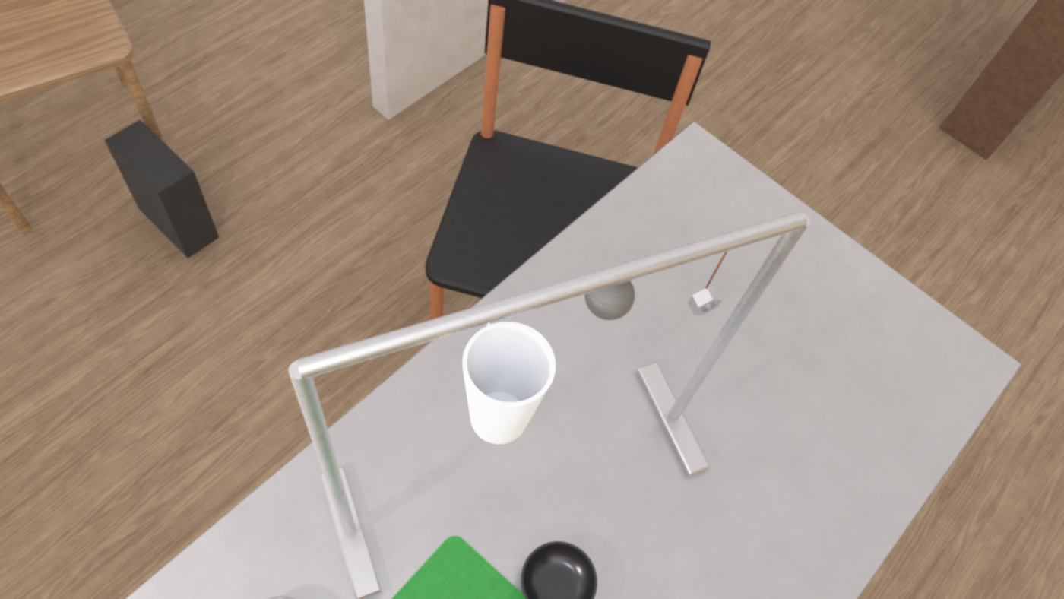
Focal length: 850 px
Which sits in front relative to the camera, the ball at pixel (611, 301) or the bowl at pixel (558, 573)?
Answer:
ball
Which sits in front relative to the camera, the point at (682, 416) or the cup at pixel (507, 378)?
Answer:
cup at pixel (507, 378)
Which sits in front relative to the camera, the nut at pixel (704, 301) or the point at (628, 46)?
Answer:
nut at pixel (704, 301)
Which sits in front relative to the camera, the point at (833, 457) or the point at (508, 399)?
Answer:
point at (508, 399)
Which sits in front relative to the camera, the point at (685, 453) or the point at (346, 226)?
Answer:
point at (685, 453)
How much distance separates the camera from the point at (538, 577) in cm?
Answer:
101.8
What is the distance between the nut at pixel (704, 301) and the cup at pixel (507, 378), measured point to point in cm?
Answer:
19.8
